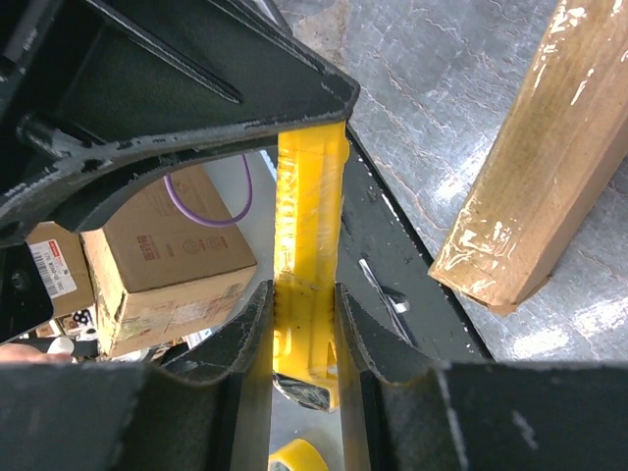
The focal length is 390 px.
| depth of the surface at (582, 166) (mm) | 182 |
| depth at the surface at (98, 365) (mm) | 35 |
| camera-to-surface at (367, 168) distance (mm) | 392 |
